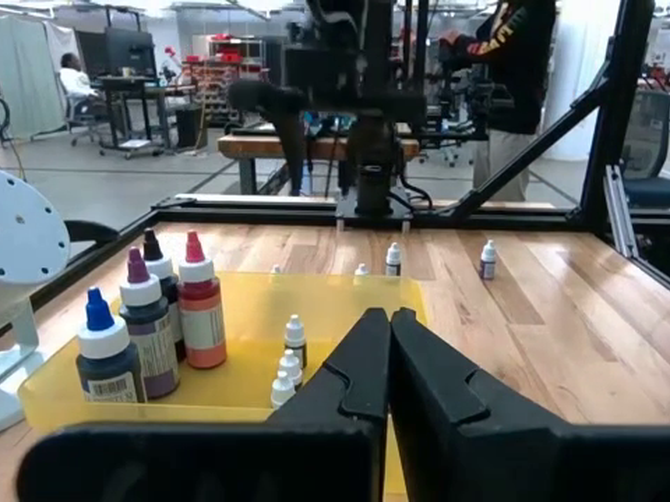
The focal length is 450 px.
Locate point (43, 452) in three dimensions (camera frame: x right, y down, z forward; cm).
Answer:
(-2.2, 1.5, 3.4)

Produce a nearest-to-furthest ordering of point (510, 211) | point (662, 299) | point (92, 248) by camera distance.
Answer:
point (662, 299) → point (92, 248) → point (510, 211)

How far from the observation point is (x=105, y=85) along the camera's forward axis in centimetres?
430.7

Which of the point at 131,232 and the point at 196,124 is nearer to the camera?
the point at 131,232

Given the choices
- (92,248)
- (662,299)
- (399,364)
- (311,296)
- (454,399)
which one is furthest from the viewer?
(92,248)

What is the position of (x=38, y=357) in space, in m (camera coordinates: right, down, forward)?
(-0.259, 0.093, 0.401)

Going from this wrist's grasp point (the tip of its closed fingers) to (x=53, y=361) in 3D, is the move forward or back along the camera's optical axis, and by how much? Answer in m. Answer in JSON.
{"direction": "forward", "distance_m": 0.172}

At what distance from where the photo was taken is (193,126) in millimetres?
4626

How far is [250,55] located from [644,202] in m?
3.553

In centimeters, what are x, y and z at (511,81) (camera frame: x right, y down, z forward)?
(65.6, -62.9, 164.9)

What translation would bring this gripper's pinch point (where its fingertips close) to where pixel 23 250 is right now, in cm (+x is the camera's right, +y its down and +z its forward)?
(-22.5, -2.1, 20.2)

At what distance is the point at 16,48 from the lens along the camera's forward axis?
4.191m

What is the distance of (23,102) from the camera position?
4.287 metres

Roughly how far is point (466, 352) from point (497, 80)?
1.544 m

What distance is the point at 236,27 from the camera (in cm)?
439.7

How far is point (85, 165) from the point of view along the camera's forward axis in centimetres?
426.0

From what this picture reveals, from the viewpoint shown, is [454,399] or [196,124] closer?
[454,399]

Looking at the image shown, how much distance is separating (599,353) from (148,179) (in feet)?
12.604

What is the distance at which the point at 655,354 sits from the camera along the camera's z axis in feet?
1.336

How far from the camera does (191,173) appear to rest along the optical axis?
3908 mm

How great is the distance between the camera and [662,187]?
2.531 meters

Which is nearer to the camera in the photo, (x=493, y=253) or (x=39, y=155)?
(x=493, y=253)

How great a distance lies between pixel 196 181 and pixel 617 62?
336.5 centimetres

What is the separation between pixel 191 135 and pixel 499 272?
4.564 meters

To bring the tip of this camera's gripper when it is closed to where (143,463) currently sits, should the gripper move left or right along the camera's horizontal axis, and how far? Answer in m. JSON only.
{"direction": "left", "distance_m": 0.029}

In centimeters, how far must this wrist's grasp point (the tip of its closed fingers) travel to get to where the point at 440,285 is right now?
45.8

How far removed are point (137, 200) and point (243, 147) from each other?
1.773 metres
